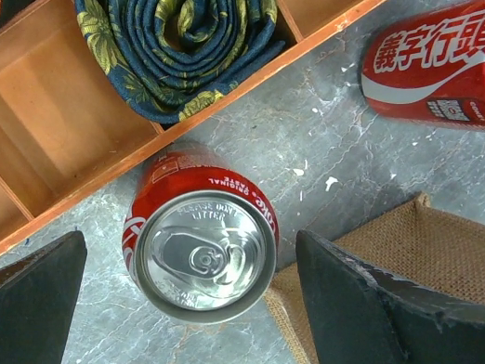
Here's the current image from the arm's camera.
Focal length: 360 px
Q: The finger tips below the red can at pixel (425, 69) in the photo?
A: yes
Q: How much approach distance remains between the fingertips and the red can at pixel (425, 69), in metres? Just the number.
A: 0.074
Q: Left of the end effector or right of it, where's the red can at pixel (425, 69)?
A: right
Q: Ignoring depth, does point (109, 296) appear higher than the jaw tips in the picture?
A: no
